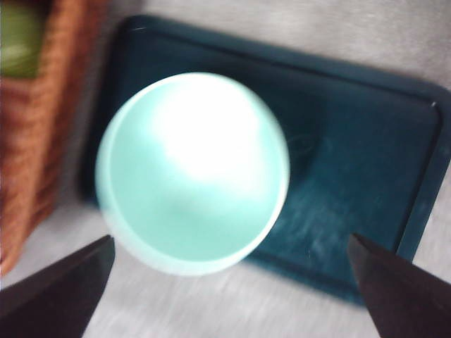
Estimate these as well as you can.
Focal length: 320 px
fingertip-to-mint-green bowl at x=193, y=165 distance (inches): 5
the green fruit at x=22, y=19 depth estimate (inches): 9
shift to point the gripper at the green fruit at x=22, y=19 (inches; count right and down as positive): -6, -4
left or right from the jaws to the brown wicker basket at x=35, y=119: left
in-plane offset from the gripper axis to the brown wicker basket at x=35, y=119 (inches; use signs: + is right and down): -5, -1
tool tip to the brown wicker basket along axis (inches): 4
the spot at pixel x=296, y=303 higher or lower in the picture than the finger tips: lower
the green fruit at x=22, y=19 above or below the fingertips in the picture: above
